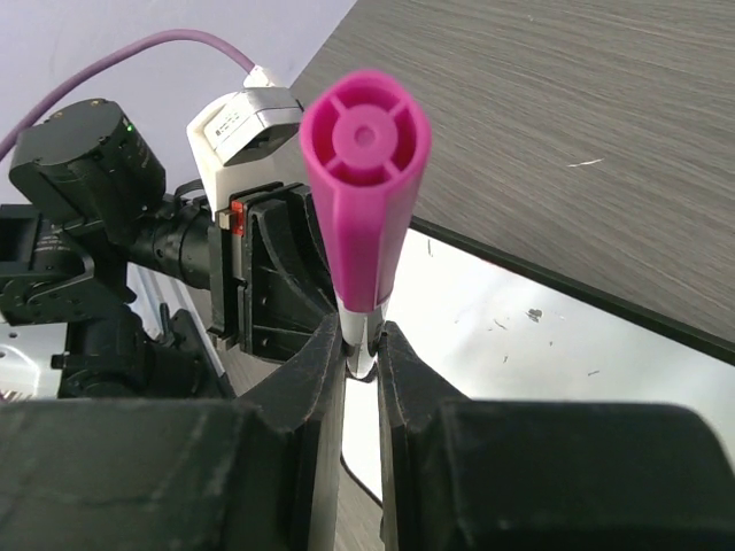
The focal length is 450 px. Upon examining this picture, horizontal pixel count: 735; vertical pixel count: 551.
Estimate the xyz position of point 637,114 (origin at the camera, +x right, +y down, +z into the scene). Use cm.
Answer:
(20.1, -12.0, 33.3)

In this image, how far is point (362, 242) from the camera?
0.207ft

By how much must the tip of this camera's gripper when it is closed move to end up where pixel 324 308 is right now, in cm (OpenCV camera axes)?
(-2.3, 0.1, 10.7)

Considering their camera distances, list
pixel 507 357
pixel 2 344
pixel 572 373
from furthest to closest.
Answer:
pixel 2 344, pixel 507 357, pixel 572 373

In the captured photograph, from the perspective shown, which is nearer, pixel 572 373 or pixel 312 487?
pixel 312 487

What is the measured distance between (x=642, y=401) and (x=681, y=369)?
0.02 meters

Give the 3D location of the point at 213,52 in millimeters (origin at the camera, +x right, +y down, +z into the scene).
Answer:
(-208, -297, 594)

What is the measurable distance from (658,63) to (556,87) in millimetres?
74

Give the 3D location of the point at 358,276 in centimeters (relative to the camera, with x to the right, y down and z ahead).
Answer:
(-0.2, 0.0, 7.5)

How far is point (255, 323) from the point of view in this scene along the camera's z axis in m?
0.27

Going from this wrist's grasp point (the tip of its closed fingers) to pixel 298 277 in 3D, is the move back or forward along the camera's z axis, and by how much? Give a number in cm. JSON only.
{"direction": "forward", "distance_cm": 10.5}

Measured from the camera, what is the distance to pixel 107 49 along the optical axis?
53.7 centimetres

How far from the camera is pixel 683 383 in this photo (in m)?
0.15

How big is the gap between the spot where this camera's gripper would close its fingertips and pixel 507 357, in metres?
0.09

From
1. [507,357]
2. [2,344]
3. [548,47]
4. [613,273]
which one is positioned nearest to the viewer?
[507,357]

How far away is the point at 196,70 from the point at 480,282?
559 mm

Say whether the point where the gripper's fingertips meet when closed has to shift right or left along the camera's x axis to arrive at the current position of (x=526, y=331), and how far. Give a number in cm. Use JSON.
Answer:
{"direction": "right", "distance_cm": 7.0}

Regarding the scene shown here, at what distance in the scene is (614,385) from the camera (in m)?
0.17

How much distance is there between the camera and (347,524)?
1.135ft

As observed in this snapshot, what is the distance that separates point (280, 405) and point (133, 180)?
230 mm

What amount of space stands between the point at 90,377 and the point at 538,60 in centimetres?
48.5

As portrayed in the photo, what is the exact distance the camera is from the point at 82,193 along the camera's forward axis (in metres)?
0.25

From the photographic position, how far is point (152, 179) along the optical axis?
269 millimetres

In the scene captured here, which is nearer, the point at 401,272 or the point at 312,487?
the point at 312,487

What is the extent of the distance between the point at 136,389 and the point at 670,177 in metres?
0.48

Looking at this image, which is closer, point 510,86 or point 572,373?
point 572,373

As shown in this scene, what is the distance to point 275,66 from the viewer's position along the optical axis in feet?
2.11
